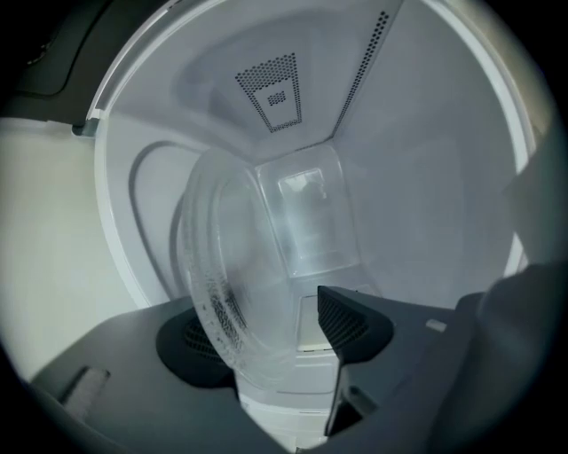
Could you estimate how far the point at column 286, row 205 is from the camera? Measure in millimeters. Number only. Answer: 286
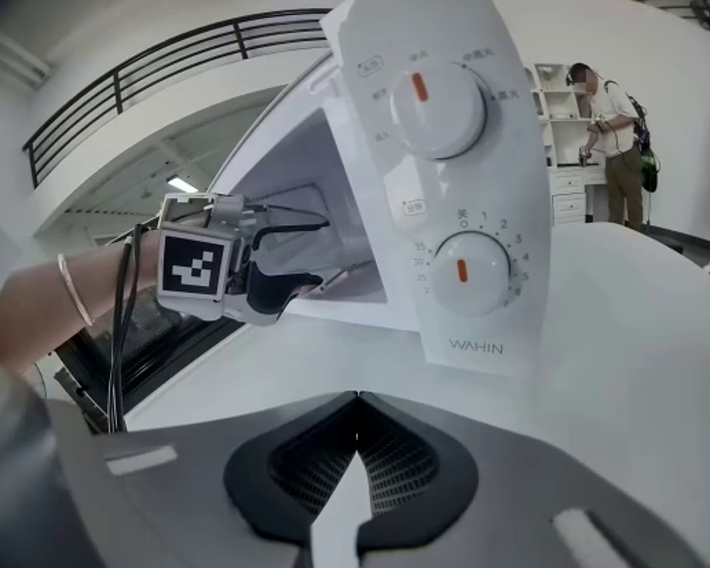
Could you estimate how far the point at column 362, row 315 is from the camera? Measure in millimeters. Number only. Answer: 221
